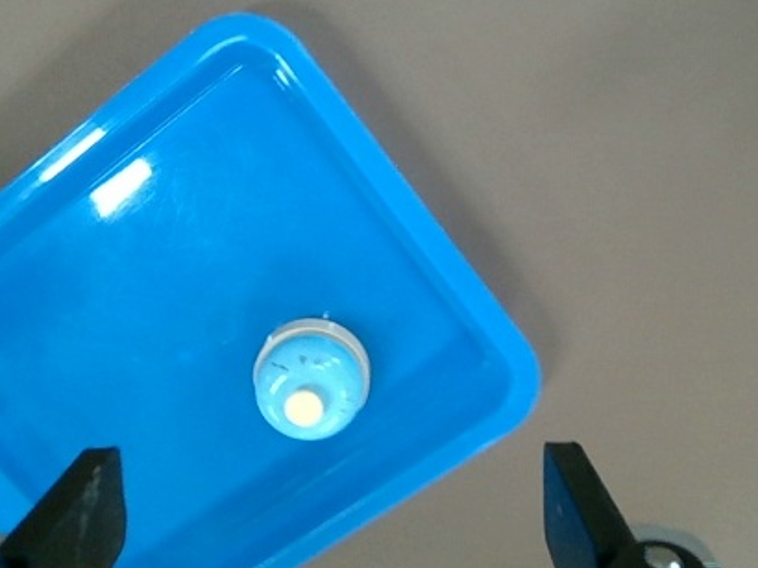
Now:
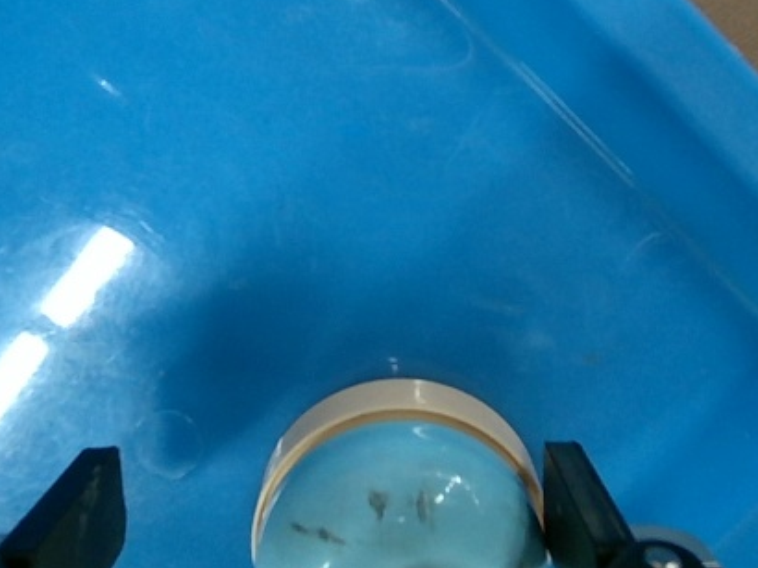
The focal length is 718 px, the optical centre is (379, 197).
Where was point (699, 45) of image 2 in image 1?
[433, 224]
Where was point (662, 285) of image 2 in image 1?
[430, 299]
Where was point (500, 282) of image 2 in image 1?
[366, 288]
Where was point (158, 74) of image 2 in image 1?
[245, 189]
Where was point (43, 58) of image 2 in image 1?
[202, 176]
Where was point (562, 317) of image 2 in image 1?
[389, 305]
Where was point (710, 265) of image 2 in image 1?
[449, 295]
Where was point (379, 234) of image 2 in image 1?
[322, 262]
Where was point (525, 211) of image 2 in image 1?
[380, 263]
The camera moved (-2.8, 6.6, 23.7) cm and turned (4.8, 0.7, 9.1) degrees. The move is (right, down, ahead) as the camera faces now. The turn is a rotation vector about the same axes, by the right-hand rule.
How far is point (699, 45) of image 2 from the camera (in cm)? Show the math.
Match in image 1: (433, 224)
Lens distortion: small
With the camera's turn undone = (433, 224) rotated by (-4.8, -0.7, -9.1) degrees = (433, 276)
Disparity in x = 433 − 699 = -266 px
Pixels from centre = 433 − 379 = 54 px
Depth = (focal length × move right − pixels from centre × move ahead) / disparity = (718 × (-2.8) − 54 × 23.7) / (-266) = (-2010.4 − 1279.8) / (-266) = -3290.2 / (-266) = 12.4 cm
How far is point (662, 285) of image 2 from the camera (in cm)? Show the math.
Match in image 1: (430, 299)
Lens distortion: small
With the camera's turn undone = (430, 299) rotated by (-4.8, -0.7, -9.1) degrees = (442, 352)
Disparity in x = 442 − 662 = -220 px
Pixels from centre = 442 − 379 = 63 px
Depth = (focal length × move right − pixels from centre × move ahead) / disparity = (718 × (-2.8) − 63 × 23.7) / (-220) = (-2010.4 − 1493.1) / (-220) = -3503.5 / (-220) = 15.9 cm
